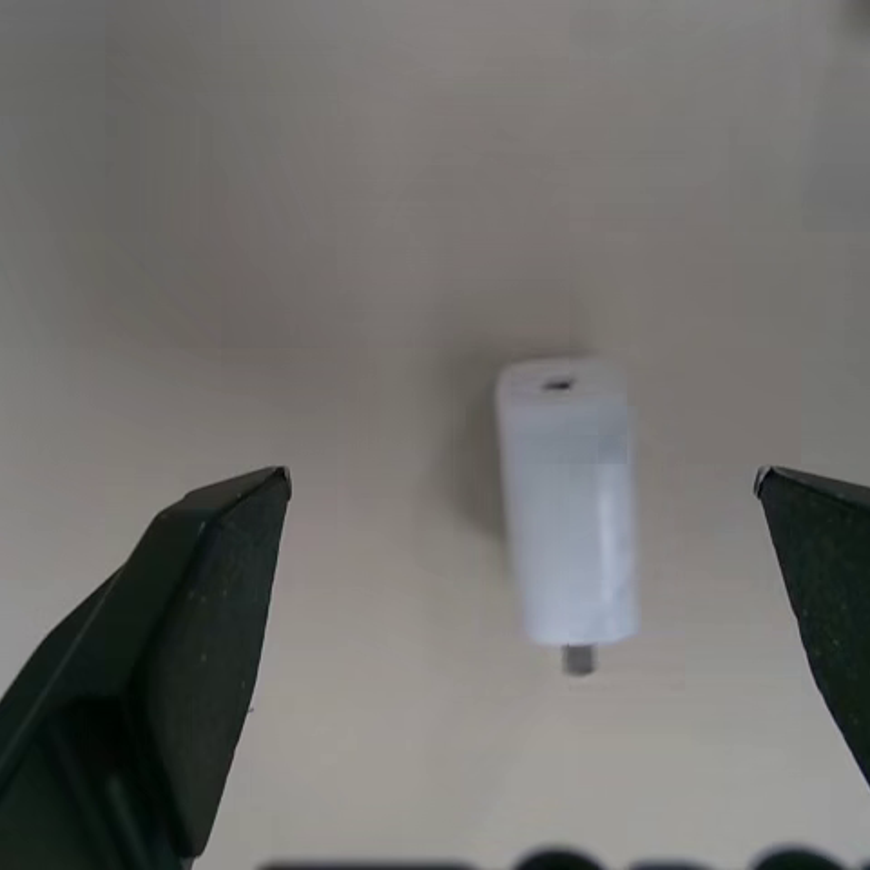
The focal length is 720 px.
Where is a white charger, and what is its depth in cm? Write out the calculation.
Pixel: (566, 499)
Endpoints: (505, 520), (636, 510)
Size in the image = √((636 - 505)² + (520 - 510)²) = 131 px
Real size ≈ 2.4 cm
Distance = focal length · real size / size in the image = 720 · 2.4 / 131 = 13.2 cm
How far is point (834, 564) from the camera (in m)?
0.08
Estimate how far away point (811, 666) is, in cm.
9.0
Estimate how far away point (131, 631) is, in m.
0.06
